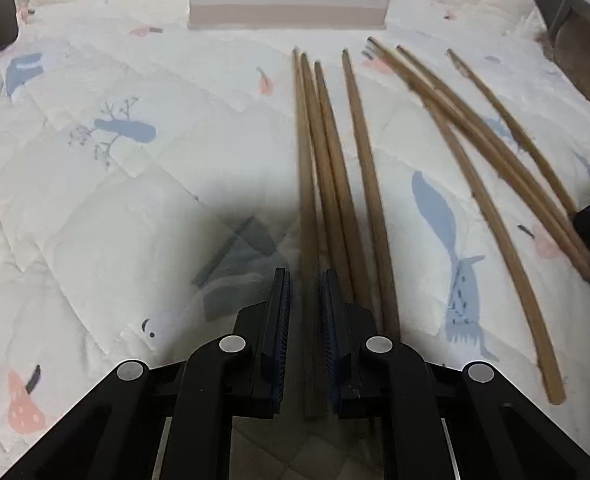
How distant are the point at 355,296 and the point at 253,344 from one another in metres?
0.060

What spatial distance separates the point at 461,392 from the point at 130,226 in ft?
0.459

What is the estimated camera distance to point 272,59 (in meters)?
0.218

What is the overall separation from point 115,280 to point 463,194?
177mm

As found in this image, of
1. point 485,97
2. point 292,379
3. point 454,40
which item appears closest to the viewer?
point 292,379

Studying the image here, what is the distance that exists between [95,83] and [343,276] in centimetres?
21.2

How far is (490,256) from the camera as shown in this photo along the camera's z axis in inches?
5.71

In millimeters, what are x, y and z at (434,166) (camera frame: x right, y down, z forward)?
(79, -40, 174)

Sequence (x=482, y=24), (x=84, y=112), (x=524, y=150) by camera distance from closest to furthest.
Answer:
(x=84, y=112) → (x=524, y=150) → (x=482, y=24)

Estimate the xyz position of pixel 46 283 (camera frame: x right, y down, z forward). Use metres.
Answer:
(-0.110, 0.023, 0.117)

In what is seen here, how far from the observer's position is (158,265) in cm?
13.0

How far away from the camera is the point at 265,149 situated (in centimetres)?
16.9

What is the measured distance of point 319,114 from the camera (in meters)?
0.185

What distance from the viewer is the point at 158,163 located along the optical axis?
0.158 meters

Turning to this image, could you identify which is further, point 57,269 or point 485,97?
point 485,97

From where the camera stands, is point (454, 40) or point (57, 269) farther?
point (454, 40)

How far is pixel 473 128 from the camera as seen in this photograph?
19.6 cm

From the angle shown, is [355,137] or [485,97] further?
[485,97]

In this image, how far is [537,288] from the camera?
5.36 inches

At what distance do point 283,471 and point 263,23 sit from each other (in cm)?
30.6

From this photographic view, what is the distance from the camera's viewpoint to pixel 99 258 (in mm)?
128

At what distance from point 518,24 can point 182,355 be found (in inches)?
23.26

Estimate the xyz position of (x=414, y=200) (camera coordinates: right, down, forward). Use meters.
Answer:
(0.060, -0.019, 0.159)
